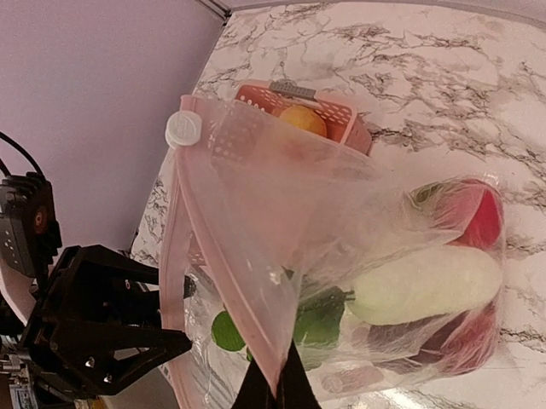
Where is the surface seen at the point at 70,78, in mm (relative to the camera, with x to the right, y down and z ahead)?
(-437, -275, 517)

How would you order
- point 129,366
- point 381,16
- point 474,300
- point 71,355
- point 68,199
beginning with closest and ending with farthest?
point 71,355 < point 129,366 < point 474,300 < point 381,16 < point 68,199

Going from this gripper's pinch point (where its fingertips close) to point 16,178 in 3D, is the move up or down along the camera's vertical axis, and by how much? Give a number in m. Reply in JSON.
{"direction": "up", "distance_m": 0.064}

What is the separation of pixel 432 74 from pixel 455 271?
25.6 cm

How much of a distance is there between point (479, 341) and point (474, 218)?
131 millimetres

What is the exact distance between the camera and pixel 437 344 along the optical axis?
24.4 centimetres

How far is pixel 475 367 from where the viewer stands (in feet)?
0.75

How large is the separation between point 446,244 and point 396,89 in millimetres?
223

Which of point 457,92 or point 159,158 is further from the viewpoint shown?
point 159,158

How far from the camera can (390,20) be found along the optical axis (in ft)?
1.22

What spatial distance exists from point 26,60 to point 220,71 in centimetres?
44.4

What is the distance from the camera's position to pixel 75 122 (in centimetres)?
56.5

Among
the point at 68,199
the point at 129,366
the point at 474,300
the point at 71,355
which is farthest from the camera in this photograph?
the point at 68,199

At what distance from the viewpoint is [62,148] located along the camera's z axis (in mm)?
563

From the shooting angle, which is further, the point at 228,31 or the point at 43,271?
the point at 228,31

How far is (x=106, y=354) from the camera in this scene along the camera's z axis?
0.15 m

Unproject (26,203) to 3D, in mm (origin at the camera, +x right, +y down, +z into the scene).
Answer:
(-119, 1, 113)

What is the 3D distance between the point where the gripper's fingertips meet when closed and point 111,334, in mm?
97

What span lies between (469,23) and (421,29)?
0.07 metres

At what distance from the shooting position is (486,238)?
240 millimetres

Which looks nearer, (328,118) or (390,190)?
(390,190)

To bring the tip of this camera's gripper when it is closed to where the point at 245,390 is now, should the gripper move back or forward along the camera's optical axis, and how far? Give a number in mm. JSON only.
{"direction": "back", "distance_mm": 26}

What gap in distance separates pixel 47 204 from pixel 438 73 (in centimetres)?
43.3

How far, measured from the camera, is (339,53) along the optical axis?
0.42 metres

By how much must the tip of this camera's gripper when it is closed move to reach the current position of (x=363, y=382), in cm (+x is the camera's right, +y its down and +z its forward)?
(11.7, 16.5, 20.2)

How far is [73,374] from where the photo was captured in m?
0.13

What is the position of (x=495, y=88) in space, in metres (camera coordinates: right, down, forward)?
(0.284, -0.141, 0.268)
